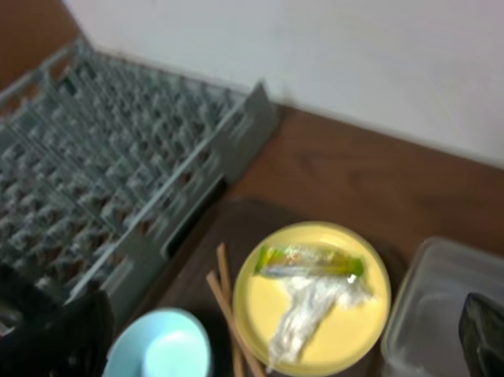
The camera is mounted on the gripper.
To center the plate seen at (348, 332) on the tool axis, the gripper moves 75 mm right and 242 mm down.
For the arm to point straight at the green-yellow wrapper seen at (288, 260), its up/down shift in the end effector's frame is 199 mm down.
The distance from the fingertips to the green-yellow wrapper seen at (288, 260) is 368 mm.
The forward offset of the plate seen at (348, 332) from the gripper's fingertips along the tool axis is 231 mm.
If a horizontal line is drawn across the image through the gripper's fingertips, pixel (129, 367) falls below it.
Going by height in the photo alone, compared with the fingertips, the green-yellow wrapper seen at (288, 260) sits higher.
